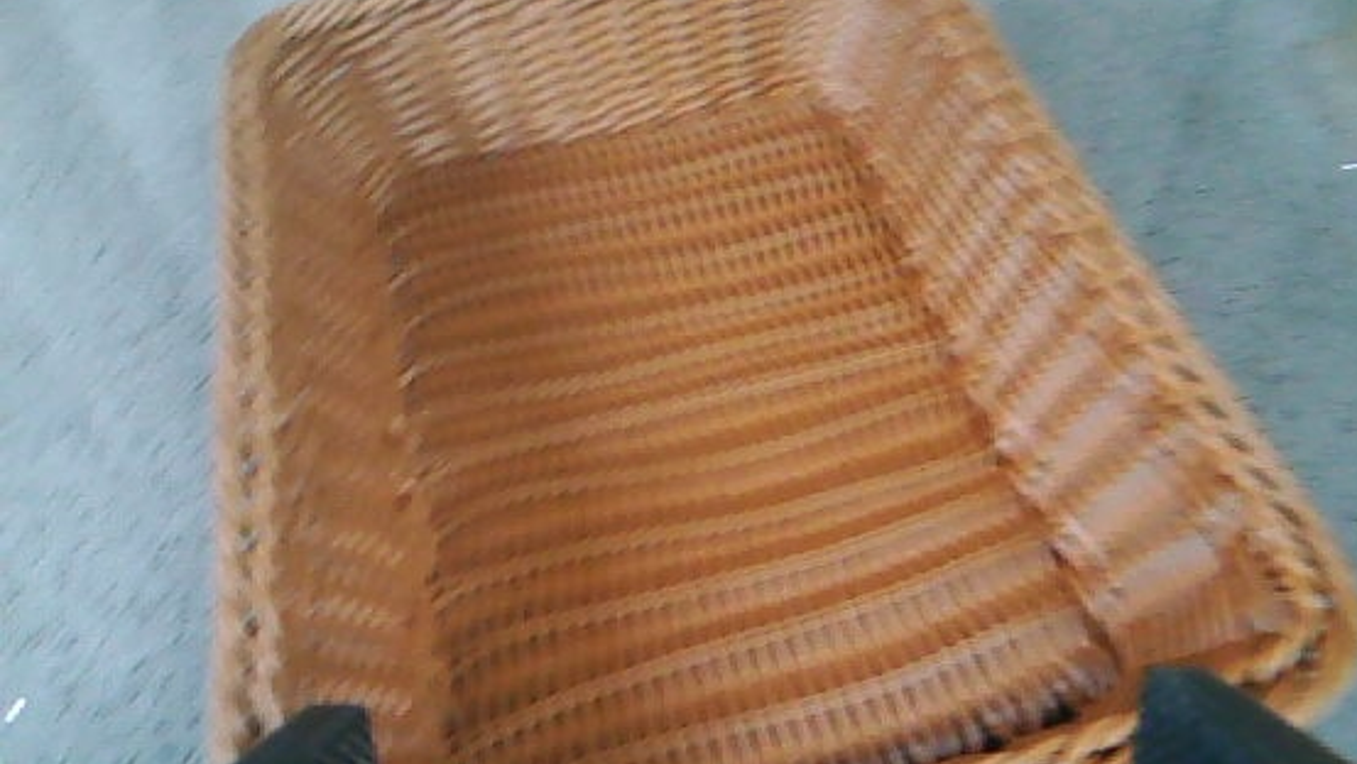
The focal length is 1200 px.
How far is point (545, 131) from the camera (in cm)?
44.4
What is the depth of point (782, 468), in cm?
35.2
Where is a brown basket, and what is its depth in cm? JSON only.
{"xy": [731, 451], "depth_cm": 35.7}
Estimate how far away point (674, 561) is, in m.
0.333
